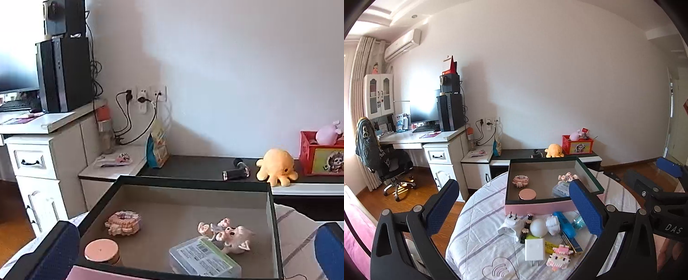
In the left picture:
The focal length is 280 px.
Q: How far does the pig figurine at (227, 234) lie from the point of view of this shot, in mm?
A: 371
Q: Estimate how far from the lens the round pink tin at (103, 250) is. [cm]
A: 33.1
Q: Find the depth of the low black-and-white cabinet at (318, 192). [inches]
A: 42.6
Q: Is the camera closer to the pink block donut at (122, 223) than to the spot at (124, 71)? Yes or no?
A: yes
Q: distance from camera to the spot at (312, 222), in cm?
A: 42.6
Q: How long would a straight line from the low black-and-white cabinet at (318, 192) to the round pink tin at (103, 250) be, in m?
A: 1.043
